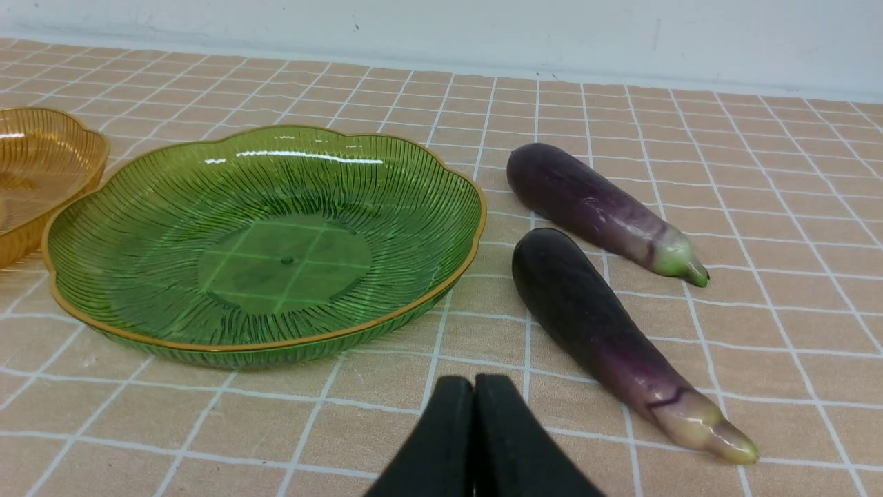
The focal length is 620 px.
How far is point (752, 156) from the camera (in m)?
0.562
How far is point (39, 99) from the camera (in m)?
0.639
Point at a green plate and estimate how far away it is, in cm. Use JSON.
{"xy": [104, 275], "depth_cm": 35.9}
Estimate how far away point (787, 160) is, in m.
0.558
